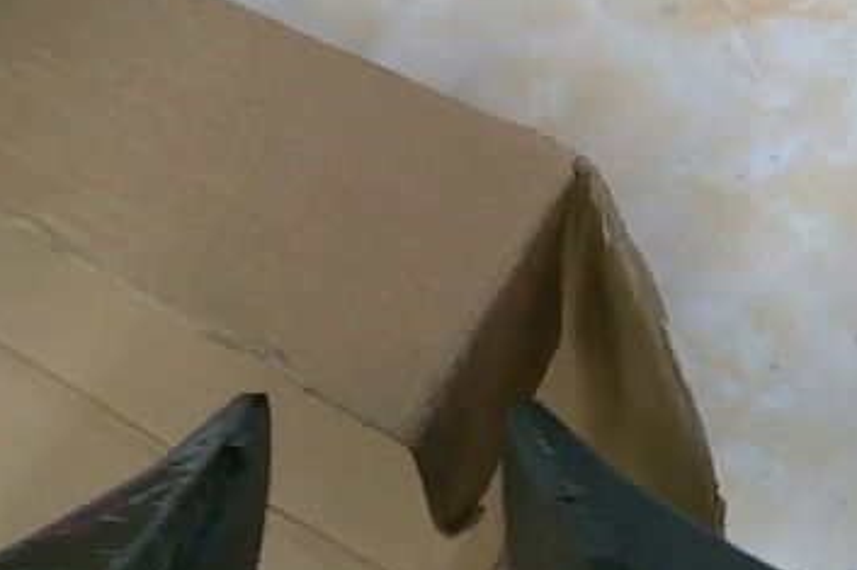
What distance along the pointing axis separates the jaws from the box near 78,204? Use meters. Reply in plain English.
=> Still 0.031 meters.
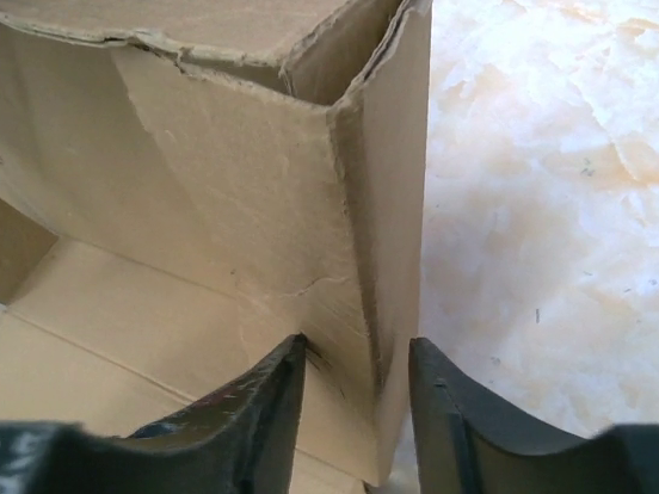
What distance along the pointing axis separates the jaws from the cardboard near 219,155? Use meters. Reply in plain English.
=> Still 0.005 meters.
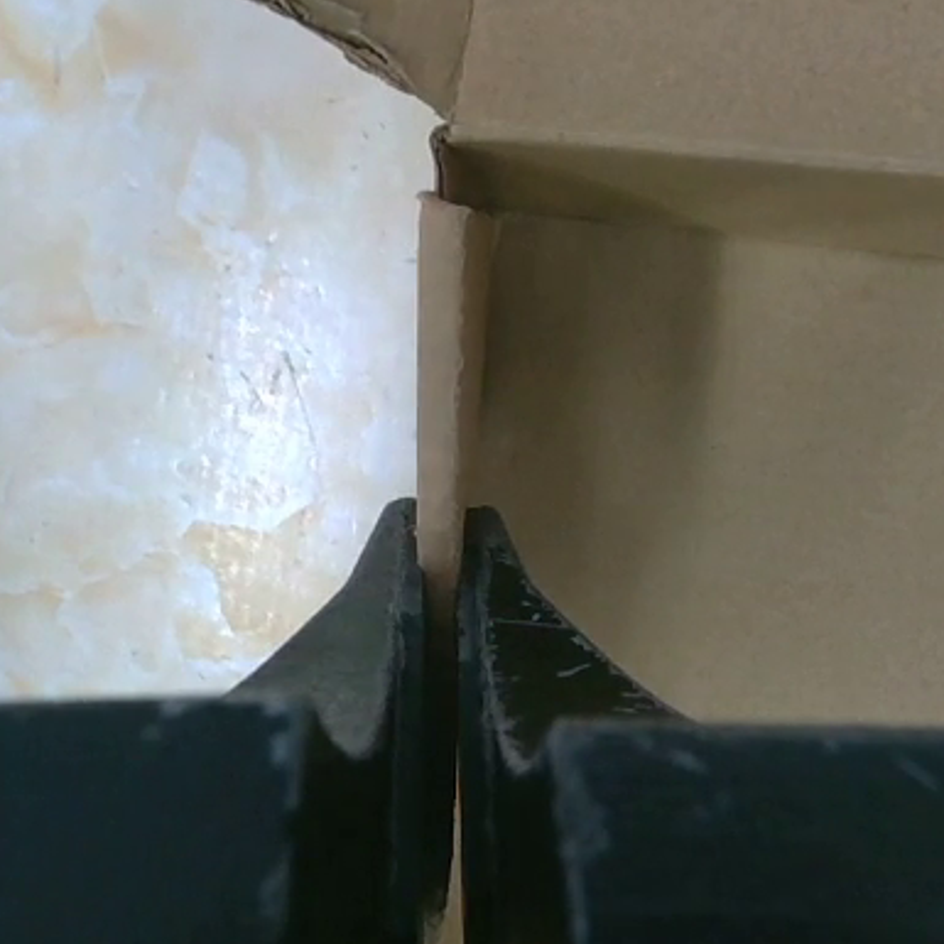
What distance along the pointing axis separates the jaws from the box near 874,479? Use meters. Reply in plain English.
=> Still 0.014 meters.
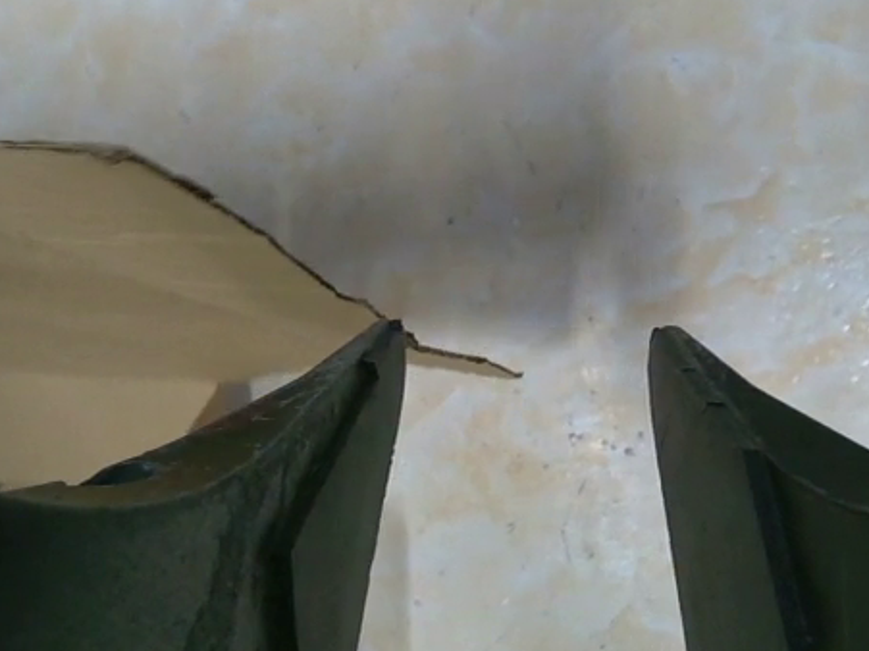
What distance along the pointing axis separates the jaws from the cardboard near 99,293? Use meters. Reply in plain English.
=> Still 0.109 meters.
